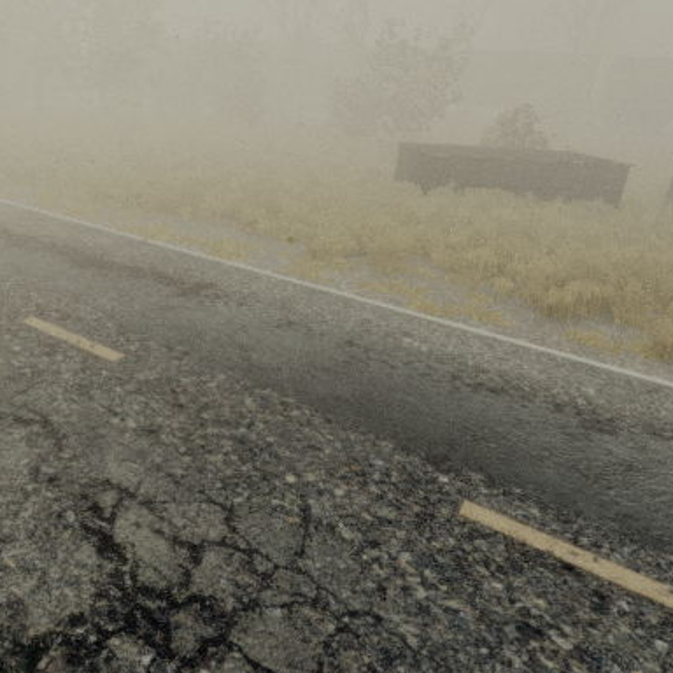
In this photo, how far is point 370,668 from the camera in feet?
10.6

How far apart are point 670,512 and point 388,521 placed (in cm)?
218

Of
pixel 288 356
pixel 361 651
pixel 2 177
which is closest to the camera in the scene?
pixel 361 651

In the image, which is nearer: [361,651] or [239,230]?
[361,651]

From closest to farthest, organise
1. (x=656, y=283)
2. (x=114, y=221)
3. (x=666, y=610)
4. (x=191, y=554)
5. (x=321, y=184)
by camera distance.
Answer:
(x=191, y=554)
(x=666, y=610)
(x=656, y=283)
(x=114, y=221)
(x=321, y=184)

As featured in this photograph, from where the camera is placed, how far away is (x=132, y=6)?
25.2 metres

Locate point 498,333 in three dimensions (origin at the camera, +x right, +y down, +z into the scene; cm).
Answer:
(213, -8, 811)

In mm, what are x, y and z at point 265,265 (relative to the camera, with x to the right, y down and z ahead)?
(-1263, -1253, 9585)

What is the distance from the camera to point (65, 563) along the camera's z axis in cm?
343

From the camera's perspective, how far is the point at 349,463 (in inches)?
184

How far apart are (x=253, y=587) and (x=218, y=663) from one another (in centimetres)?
49

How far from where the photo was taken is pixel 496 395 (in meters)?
6.09

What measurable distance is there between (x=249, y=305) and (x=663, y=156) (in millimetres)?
28931

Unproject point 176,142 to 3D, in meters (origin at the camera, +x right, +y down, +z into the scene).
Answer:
(-6.33, -7.65, 20.76)

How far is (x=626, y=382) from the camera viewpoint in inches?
271

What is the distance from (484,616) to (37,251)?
7.80 m

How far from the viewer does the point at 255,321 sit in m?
6.91

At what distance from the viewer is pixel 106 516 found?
3792 millimetres

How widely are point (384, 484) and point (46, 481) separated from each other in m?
2.53

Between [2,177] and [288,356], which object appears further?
[2,177]

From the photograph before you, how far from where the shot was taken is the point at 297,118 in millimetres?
32065

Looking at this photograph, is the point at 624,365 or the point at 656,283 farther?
the point at 656,283
